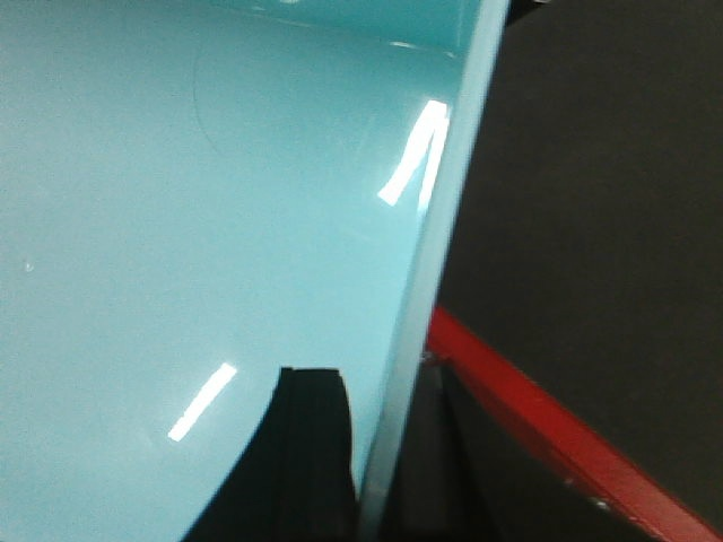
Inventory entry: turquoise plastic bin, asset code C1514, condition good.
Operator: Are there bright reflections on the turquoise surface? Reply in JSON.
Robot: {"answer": "yes"}
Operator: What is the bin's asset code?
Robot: The bin's asset code is C1514.
Operator: Distance to point (685, 392) exceeds distance to point (281, 61) by how much?
Robot: around 20.6 cm
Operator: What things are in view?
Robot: A glossy pale turquoise bin-like object, a red strip, a dark gray surface and black gripper-like shapes at the bottom edge are in view.
Operator: Need depth of the glossy red strip at (530, 428) from the camera.
Robot: around 42.9 cm
Operator: Using depth, how far is point (281, 61) from point (685, 392)?
Robot: around 37.8 cm
Operator: Determine the distance from point (389, 121) to the glossy red strip at (530, 428).
Robot: around 31.8 cm
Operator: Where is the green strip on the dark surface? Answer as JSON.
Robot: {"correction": "the strip is red, not green", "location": "lower right"}
